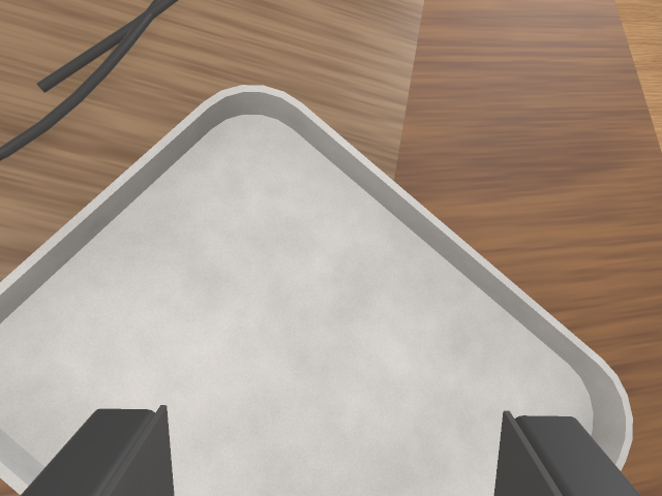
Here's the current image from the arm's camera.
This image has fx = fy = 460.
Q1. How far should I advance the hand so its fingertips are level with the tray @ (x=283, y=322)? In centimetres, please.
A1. 15.0 cm.

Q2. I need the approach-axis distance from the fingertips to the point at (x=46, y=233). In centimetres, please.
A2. 15.1 cm.

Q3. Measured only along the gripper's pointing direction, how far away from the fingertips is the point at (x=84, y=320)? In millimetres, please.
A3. 132 mm.

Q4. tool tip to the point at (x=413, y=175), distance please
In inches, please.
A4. 8.6 in.

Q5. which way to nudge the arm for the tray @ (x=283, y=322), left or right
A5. Left.

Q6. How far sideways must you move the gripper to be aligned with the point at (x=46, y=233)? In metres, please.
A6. Left 0.147 m.

